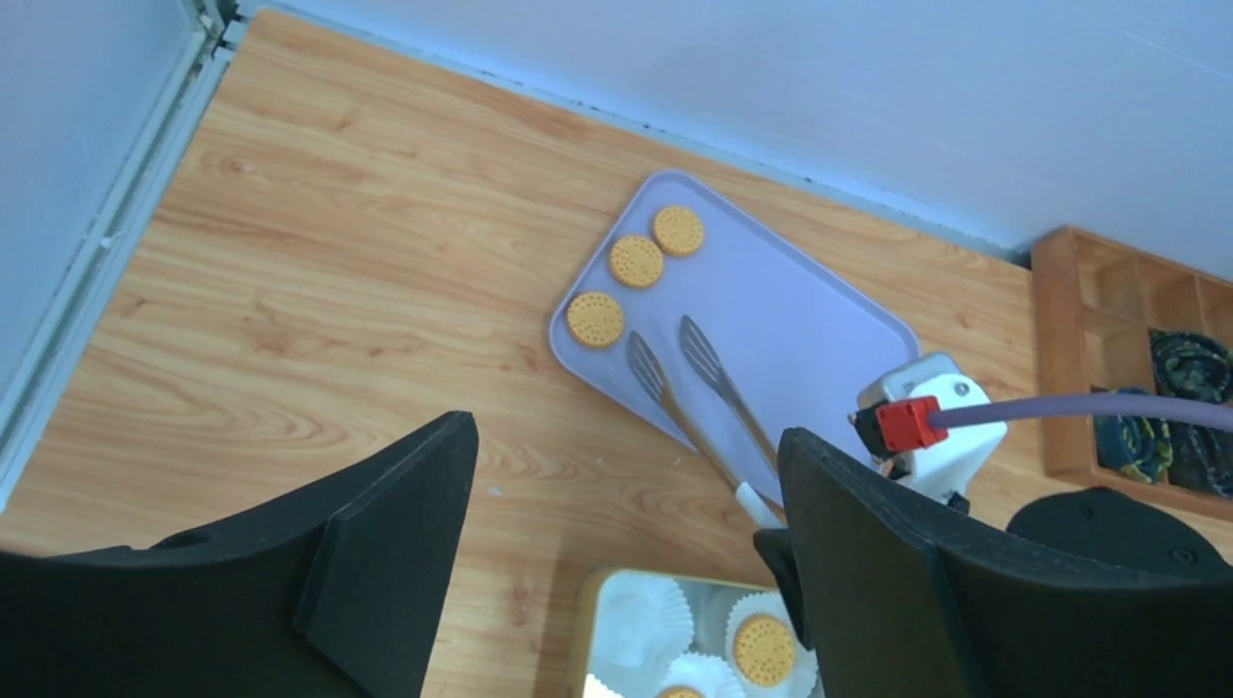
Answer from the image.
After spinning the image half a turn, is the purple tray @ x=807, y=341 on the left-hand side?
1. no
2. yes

2

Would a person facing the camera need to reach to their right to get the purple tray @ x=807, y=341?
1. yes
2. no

2

